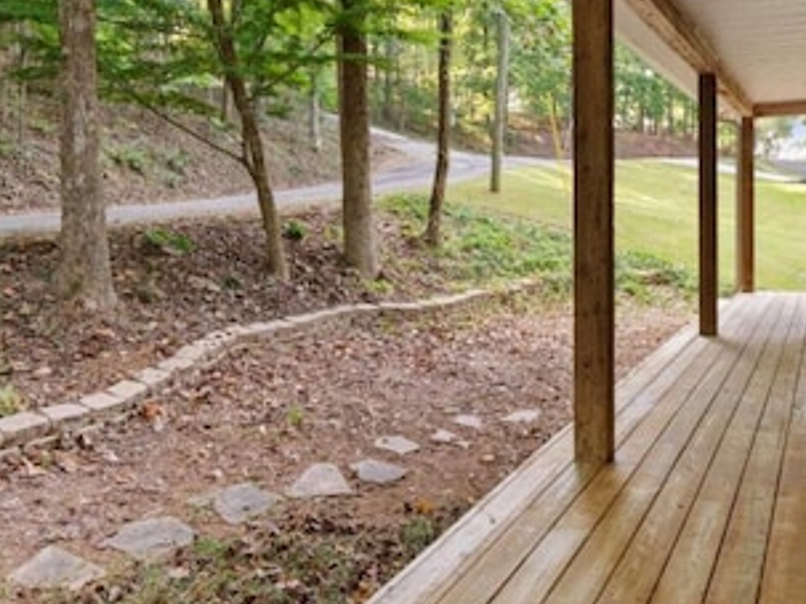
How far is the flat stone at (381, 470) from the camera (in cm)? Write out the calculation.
Edges: (349, 467), (405, 475)
Physical size: about 29.4 cm
Apparent size = sqrt((405 - 349)^2 + (475 - 467)^2) = 57 px
Focal length: about 780 px
Distance = focal length * physical size / apparent size = 780 * 29.4 / 57 = 402.3 cm
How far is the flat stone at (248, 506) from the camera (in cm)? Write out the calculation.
Edges: (217, 515), (274, 492)
Physical size: about 28.3 cm
Apparent size = sqrt((274 - 217)^2 + (515 - 492)^2) = 61 px
Distance = focal length * physical size / apparent size = 780 * 28.3 / 61 = 361.9 cm
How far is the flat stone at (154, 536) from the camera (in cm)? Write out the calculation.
Edges: (107, 548), (191, 527)
Physical size: about 35.9 cm
Apparent size = sqrt((191 - 107)^2 + (548 - 527)^2) = 87 px
Distance = focal length * physical size / apparent size = 780 * 35.9 / 87 = 321.9 cm
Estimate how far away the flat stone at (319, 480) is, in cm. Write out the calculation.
Edges: (286, 491), (351, 485)
Physical size: about 32.2 cm
Apparent size = sqrt((351 - 286)^2 + (491 - 485)^2) = 65 px
Distance = focal length * physical size / apparent size = 780 * 32.2 / 65 = 386.4 cm
